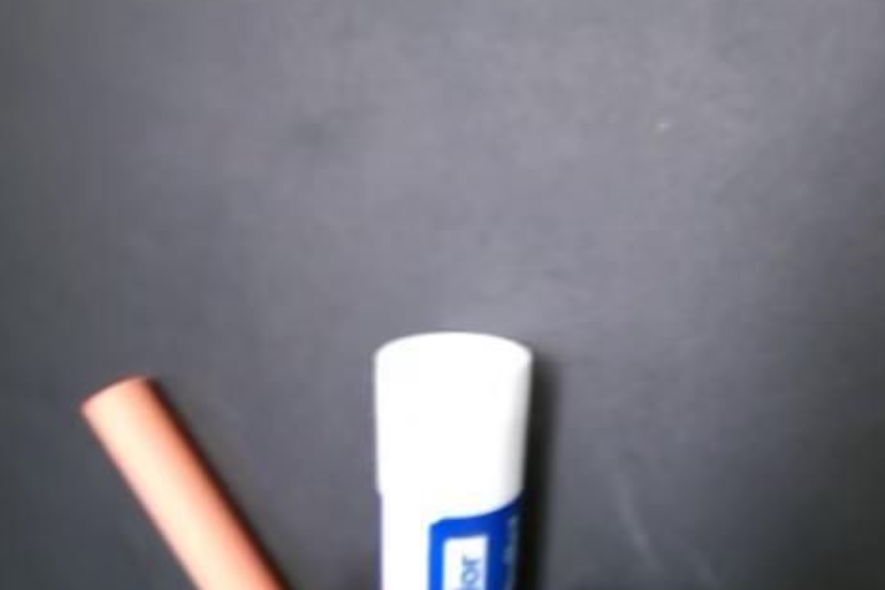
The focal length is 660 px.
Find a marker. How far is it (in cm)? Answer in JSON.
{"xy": [450, 389], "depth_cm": 7.6}
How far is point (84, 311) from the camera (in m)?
0.113
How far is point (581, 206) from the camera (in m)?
0.080
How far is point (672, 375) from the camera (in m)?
0.081
